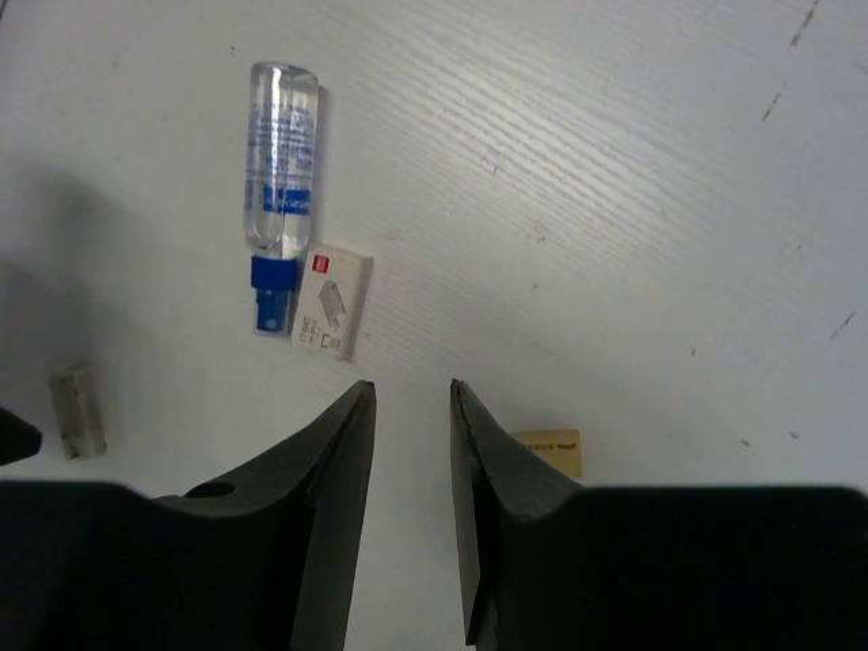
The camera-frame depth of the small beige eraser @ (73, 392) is 314 mm.
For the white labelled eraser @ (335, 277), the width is 33 mm.
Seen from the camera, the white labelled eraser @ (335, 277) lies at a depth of 266 mm.
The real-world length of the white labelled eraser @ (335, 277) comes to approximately 54 mm.
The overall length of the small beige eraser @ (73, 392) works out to 55 mm.
